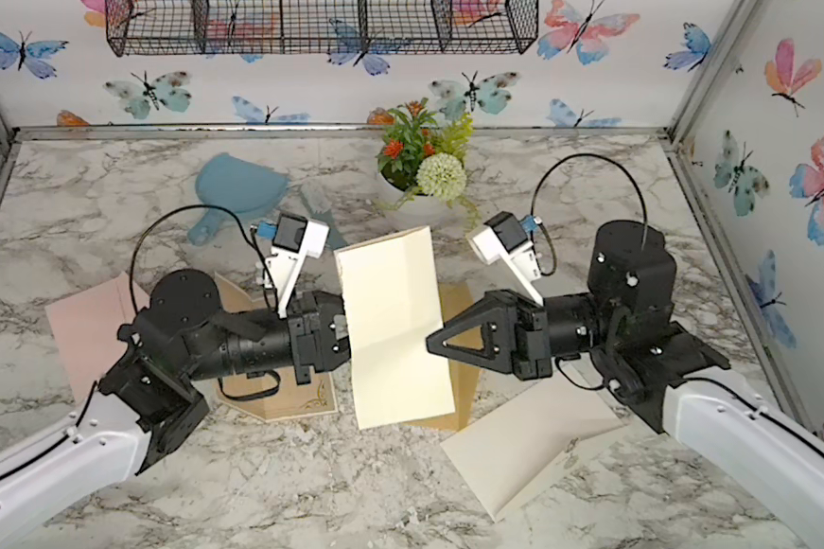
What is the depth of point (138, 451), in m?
0.574
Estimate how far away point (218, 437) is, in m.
0.903
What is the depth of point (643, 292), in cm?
60.9
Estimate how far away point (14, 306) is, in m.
1.020
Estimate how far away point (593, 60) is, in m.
1.167
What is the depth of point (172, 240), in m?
1.097
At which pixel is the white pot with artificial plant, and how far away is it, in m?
(422, 163), 0.980 m
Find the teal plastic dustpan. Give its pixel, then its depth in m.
(229, 185), 1.166 m
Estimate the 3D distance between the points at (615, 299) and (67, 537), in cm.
66.0
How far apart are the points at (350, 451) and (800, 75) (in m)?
0.792
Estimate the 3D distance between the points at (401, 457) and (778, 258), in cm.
63.3
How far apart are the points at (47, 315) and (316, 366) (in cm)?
52.6
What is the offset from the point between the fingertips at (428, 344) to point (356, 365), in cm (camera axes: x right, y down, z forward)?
-7.0, 1.7, -1.9
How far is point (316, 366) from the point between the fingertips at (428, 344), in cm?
11.2
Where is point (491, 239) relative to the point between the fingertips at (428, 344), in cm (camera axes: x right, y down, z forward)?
5.5, -10.0, -2.0
